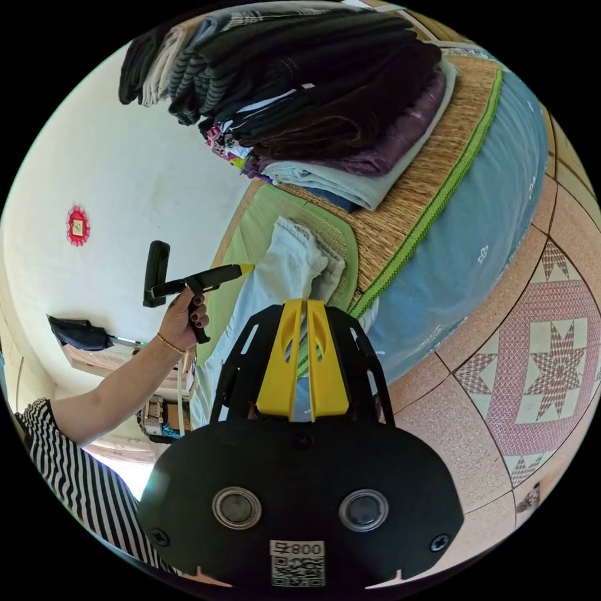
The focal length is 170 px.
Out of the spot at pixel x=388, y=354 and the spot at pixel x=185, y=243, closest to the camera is the spot at pixel x=388, y=354.
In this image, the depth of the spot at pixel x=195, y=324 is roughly 10.6 inches.
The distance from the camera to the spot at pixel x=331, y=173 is 6.0 inches.
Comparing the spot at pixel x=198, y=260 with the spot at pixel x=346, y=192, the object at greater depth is the spot at pixel x=198, y=260.
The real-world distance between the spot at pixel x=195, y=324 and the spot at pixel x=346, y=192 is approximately 11.7 inches.
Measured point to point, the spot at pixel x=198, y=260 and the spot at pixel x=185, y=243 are 5.1 inches apart.
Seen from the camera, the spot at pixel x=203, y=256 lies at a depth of 35.4 inches.
